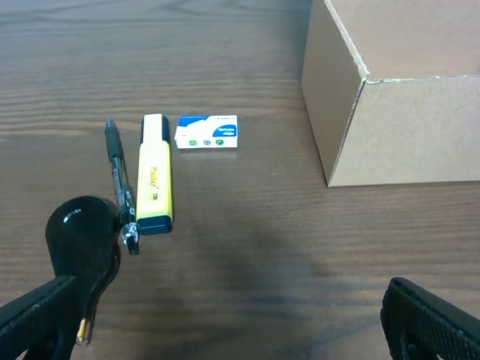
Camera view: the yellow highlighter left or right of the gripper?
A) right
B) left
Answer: B
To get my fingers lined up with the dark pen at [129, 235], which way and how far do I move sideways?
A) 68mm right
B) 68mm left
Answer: B
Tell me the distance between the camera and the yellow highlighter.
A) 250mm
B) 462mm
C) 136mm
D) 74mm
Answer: A
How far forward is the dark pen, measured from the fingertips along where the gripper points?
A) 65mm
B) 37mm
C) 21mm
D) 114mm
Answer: D
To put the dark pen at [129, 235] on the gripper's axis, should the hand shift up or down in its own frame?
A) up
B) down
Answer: B
